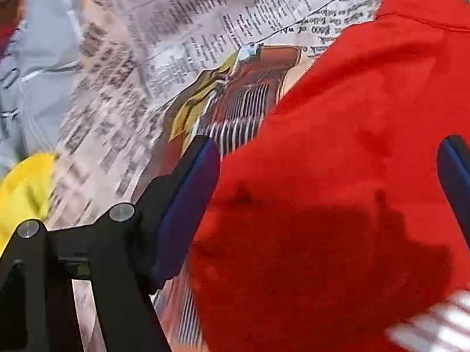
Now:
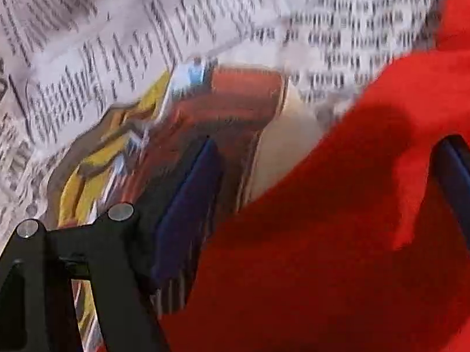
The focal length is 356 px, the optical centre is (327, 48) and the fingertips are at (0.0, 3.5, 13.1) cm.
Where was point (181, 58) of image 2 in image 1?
[242, 44]
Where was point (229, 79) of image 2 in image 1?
[269, 52]
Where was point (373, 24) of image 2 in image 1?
[348, 20]
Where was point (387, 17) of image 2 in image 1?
[355, 15]
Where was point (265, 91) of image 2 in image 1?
[289, 56]
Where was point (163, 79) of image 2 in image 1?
[234, 55]
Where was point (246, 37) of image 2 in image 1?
[277, 32]
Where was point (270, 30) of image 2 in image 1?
[291, 28]
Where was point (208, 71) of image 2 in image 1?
[258, 49]
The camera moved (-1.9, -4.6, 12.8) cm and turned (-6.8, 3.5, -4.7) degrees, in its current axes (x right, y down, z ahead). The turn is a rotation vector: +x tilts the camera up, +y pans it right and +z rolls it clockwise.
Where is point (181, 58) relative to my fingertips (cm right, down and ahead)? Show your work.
Match in image 1: (242, 44)
Lens distortion: small
With the camera's turn undone = (242, 44) rotated by (6.8, -3.5, 4.7) degrees = (220, -7)
Parallax in y = -7 - 58 = -65 px
Pixels from centre = -7 - 48 = -55 px
Depth = (focal length * move down - pixels from centre * move ahead) / parallax = (356 * (-4.6) - (-55) * 12.8) / (-65) = (-1637.6 - (-704)) / (-65) = -933.6 / (-65) = 14.4 cm
Right of the camera ~ -6.3 cm
Down from the camera ~ 0.4 cm
From the fingertips = (right, down, depth) - fingertips = (-6.3, 0.4, 14.4) - (0.0, 3.5, 13.1) = (-6.3, -3.1, 1.3) cm
Is that point where the fingertips would close? no
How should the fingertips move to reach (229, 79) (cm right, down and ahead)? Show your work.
Match in image 1: (269, 52)
Lens distortion: small
With the camera's turn undone = (269, 52) rotated by (6.8, -3.5, 4.7) degrees = (248, 4)
Parallax in y = 4 - 79 = -75 px
Pixels from centre = 4 - 48 = -44 px
Depth = (focal length * move down - pixels from centre * move ahead) / parallax = (356 * (-4.6) - (-44) * 12.8) / (-75) = (-1637.6 - (-563.2)) / (-75) = -1074.4 / (-75) = 14.3 cm
Right of the camera = (x - centre x) * depth / focal length = (229 - 327) * 14.3 / 356 = -3.9 cm
Down from the camera = (y - centre y) * depth / focal length = (79 - 48) * 14.3 / 356 = 1.2 cm
From the fingertips = (right, down, depth) - fingertips = (-3.9, 1.2, 14.3) - (0.0, 3.5, 13.1) = (-3.9, -2.3, 1.2) cm
Is that point where the fingertips would close? no
